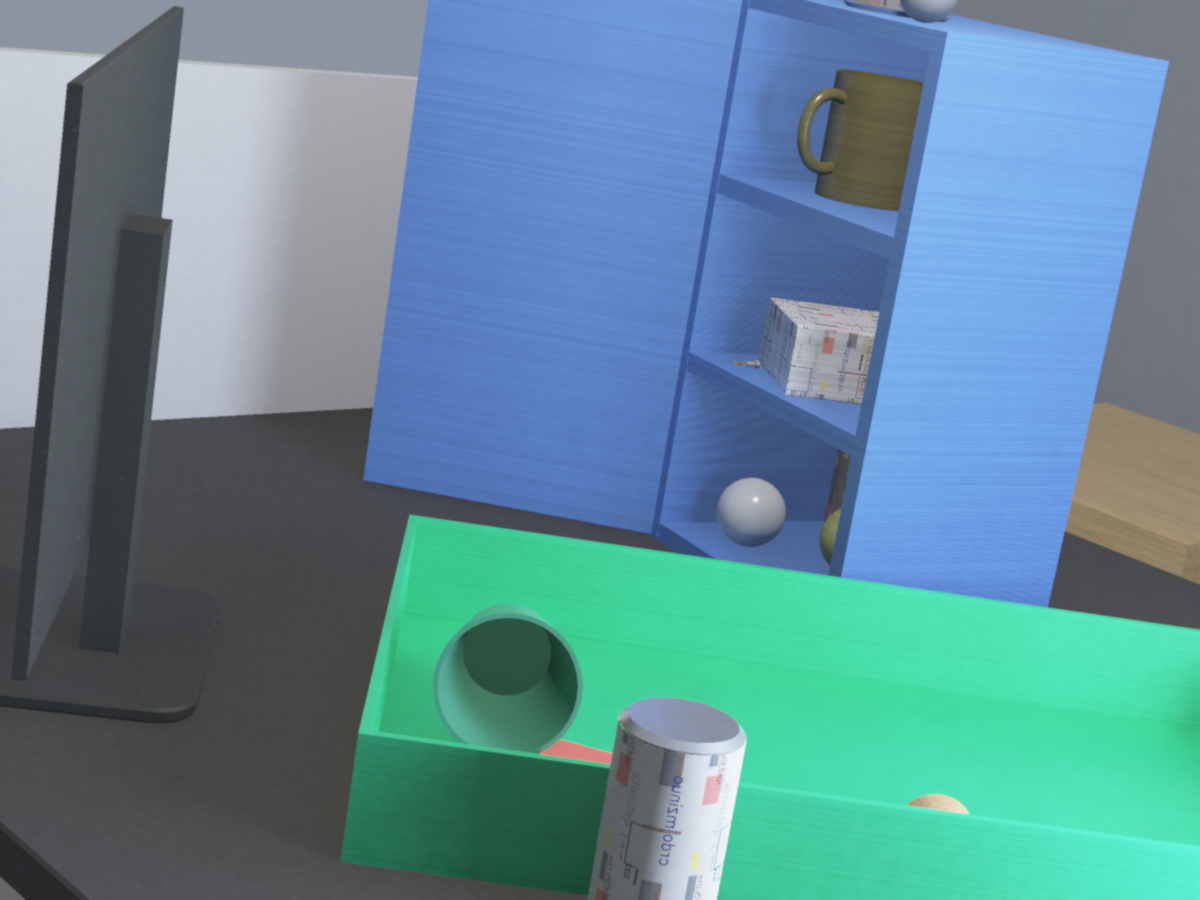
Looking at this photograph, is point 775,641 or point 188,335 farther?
point 188,335

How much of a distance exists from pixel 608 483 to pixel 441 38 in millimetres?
391

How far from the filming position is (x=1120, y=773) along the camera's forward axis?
146.8 cm

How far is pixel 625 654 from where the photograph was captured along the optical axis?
1.540 m

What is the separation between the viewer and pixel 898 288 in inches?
61.07

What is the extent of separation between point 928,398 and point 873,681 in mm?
211

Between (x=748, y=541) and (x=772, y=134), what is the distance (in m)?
0.331

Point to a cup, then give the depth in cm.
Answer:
(508, 681), 138.9 cm

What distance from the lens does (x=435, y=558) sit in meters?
1.537

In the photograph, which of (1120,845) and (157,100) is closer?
(1120,845)

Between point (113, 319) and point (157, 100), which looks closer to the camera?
point (113, 319)

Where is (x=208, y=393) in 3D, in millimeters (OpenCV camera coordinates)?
(-355, -51, 1972)

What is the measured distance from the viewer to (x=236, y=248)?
1.946 m

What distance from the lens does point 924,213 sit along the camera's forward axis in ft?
5.060

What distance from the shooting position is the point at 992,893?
1179 millimetres

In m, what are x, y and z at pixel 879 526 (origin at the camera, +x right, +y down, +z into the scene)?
(0.207, 0.057, 1.610)

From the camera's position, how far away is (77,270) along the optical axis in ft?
3.704

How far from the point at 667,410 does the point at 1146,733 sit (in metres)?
0.481
